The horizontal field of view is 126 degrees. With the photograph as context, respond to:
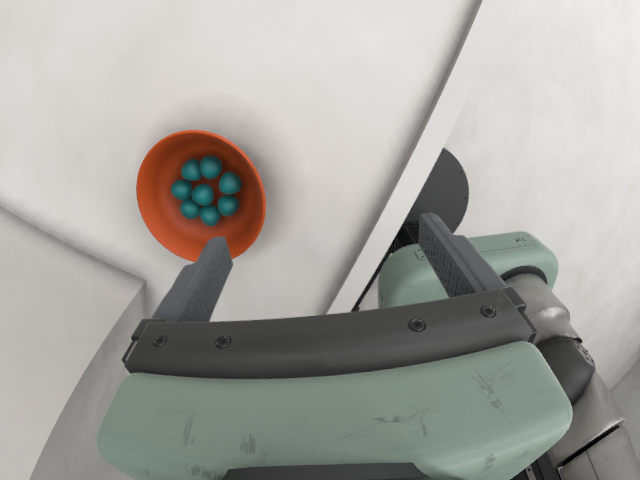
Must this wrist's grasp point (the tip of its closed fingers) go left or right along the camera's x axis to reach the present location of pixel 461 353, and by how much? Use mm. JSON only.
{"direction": "right", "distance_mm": 32}

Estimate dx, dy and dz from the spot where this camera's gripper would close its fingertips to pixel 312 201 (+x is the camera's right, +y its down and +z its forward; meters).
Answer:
(-0.009, -0.039, 0.128)

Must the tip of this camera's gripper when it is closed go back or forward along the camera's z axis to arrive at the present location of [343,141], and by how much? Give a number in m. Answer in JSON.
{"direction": "forward", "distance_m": 0.099}

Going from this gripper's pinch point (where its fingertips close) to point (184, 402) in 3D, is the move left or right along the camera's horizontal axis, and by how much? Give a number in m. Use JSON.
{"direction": "left", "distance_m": 0.032}

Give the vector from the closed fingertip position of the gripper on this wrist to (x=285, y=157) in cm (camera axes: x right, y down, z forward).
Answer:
(-3.5, -7.9, 10.6)

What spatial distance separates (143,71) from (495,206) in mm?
1400

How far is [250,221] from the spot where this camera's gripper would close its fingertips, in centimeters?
13.4

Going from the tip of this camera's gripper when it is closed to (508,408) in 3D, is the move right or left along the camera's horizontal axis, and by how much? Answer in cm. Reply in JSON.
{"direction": "right", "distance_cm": 3.5}

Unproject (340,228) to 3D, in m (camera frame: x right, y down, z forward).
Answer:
(0.022, -0.012, 0.306)

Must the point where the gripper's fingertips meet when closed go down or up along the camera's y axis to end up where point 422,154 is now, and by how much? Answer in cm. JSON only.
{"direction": "up", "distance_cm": 8.0}

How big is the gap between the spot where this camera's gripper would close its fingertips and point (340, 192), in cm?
13.4

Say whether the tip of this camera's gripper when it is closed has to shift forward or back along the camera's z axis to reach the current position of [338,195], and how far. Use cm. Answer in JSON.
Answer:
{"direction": "forward", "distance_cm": 12.5}

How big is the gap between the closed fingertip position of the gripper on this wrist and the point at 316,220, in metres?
0.139

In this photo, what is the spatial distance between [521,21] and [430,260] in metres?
1.395

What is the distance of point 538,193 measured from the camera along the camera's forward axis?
3.796 ft

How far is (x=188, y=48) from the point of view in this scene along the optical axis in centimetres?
21.5

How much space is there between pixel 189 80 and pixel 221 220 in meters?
0.147

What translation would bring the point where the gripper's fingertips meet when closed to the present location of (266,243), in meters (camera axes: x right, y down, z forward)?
(-0.060, 0.004, 0.150)

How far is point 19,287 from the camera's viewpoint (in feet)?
0.709

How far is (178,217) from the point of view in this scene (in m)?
0.282
